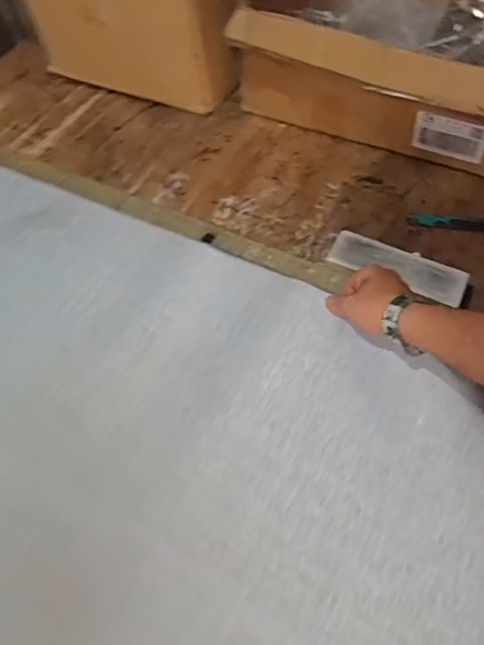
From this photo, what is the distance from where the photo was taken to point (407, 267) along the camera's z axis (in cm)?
71.5

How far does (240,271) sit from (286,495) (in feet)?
0.927

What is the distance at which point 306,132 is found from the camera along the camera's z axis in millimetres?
918

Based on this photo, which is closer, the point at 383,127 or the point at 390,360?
the point at 390,360

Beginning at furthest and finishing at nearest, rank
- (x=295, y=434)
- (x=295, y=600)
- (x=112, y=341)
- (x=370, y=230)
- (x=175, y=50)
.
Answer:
(x=175, y=50) > (x=370, y=230) > (x=112, y=341) > (x=295, y=434) > (x=295, y=600)

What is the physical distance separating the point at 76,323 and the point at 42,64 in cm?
64.0

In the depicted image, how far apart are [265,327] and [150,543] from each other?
257 mm

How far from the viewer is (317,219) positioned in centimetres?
82.3

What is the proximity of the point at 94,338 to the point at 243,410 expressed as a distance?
0.211m

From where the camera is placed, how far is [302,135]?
3.006ft

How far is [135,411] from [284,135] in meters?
0.520

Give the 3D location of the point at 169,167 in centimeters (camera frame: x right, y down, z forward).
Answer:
(-12.0, -26.0, 92.4)

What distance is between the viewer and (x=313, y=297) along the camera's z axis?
0.706m

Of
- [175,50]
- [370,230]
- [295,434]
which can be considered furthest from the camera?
[175,50]

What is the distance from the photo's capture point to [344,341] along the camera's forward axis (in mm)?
665

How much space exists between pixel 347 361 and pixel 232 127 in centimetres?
49.3

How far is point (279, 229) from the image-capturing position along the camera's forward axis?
0.817 m

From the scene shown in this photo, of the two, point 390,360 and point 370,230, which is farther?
point 370,230

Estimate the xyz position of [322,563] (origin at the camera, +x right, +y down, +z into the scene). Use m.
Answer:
(0.076, 0.219, 0.558)

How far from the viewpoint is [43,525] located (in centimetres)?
60.2

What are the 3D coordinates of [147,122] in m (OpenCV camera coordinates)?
(-0.165, -0.351, 0.960)

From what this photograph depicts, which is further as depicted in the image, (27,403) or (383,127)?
(383,127)

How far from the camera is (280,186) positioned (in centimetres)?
84.9
